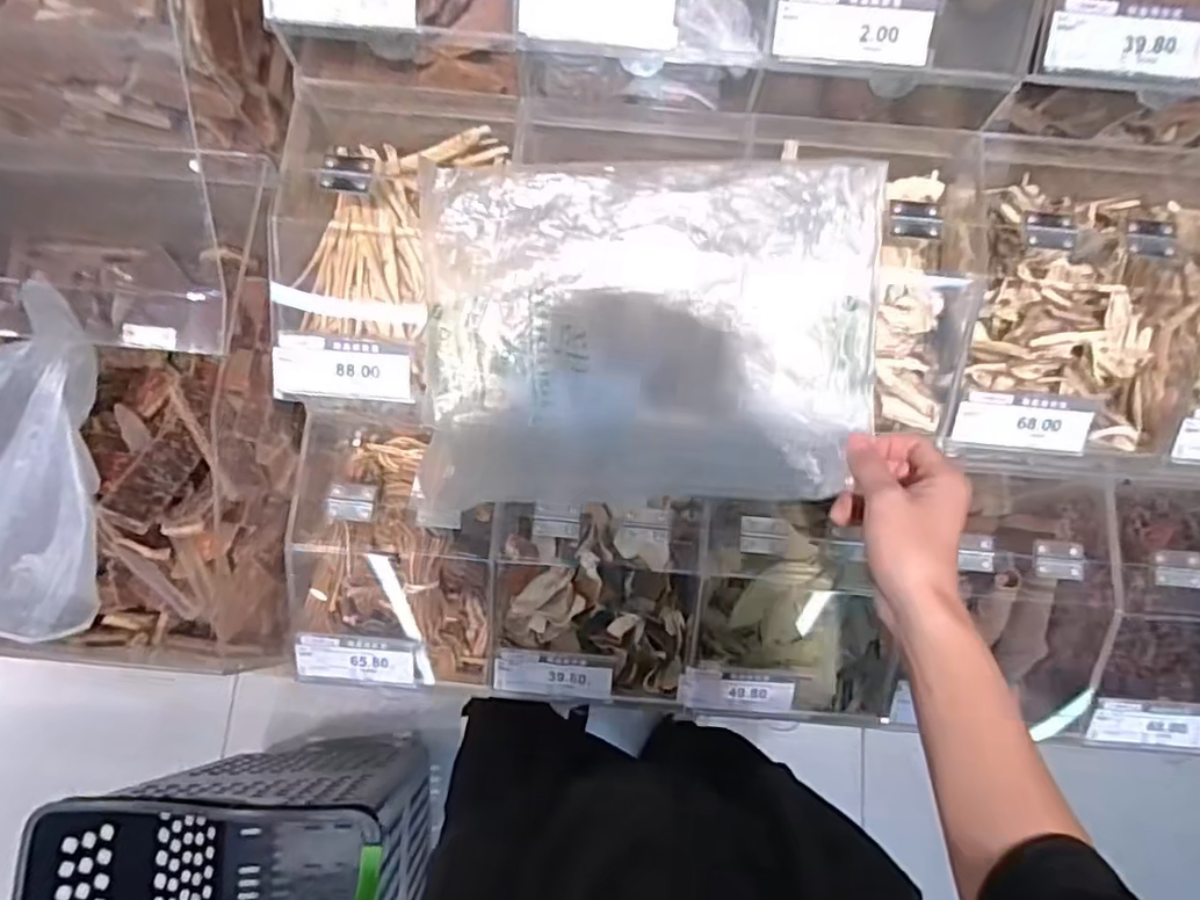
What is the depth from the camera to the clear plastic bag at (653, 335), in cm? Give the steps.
Opposite edges: (428, 335), (875, 335)
Real size parallel to the image plane ≈ 32.0 cm
Size in the image = 875 − 428 = 447 px
Focal length ≈ 700 px
Depth = focal length × real size ÷ size in the image = 700 × 32.0 ÷ 447 = 50.1 cm
